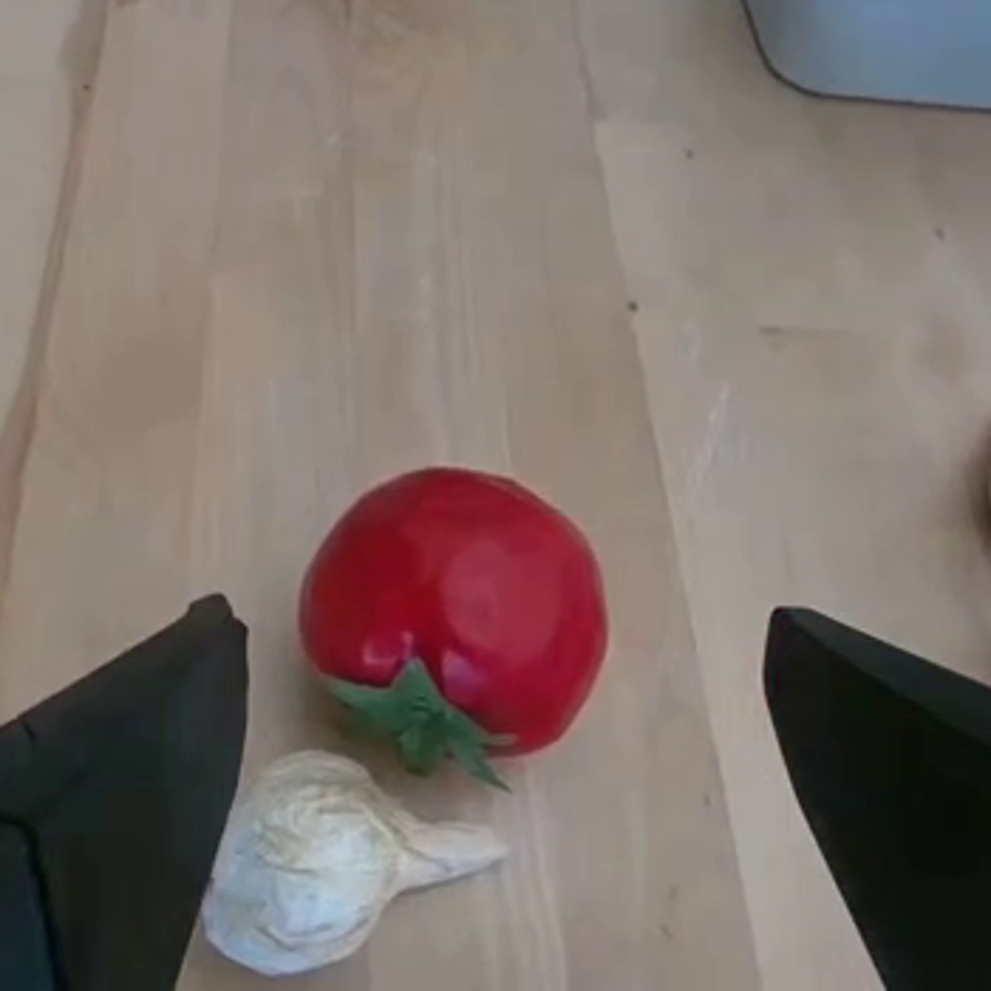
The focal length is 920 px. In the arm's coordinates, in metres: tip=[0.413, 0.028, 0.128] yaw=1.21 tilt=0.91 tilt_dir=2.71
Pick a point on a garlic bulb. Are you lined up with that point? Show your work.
Garlic bulb: at (327, 856)
Spot straight below the gripper: (433, 834)
Gap right in the image ≈ -0.023 m
Gap up in the image ≈ -0.009 m
Image right, in the arm's axes = (cos(yaw), sin(yaw)) = (cos(1.21), sin(1.21)) = (0.353, 0.936)
Image up, in the arm's axes = (-sin(yaw), cos(yaw)) = (-0.936, 0.353)
Move = gap right × image right + gap up × image up = -0.023 × (0.353, 0.936) + (-0.009) × (-0.936, 0.353) = (0.000, -0.025) m
Goal = tip + move = (0.413, 0.028) + (0.000, -0.025) = (0.413, 0.003) m
Distance to move = √(0.000² + (-0.025)²) = 0.025 m
Lined up (within 0.02 m)? 0.025 ≥ 0.02, so no
